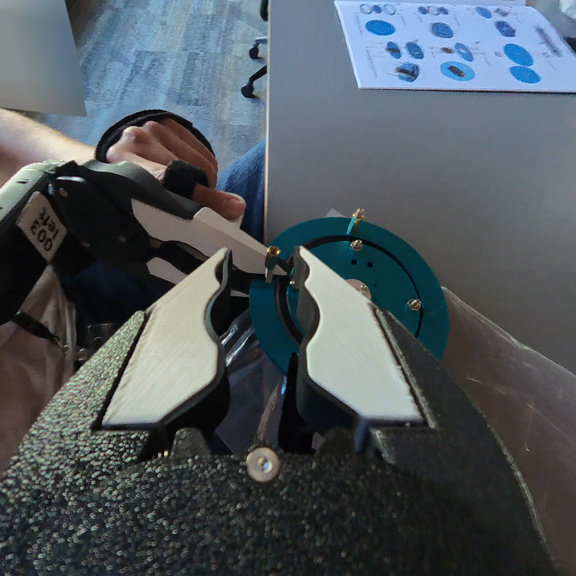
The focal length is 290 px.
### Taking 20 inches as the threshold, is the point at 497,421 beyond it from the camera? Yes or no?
No

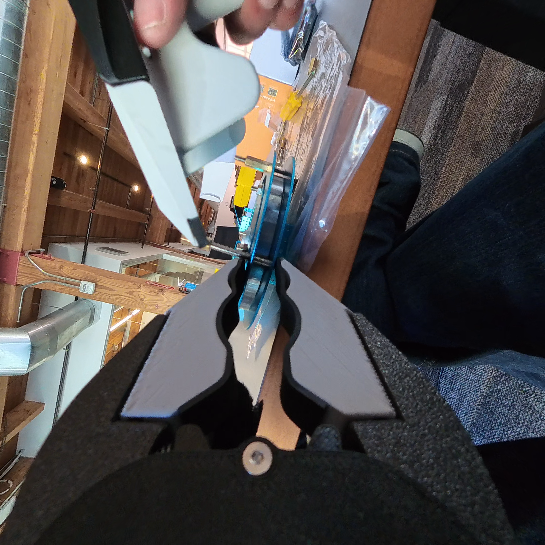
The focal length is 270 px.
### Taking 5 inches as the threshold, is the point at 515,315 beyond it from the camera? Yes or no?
Yes

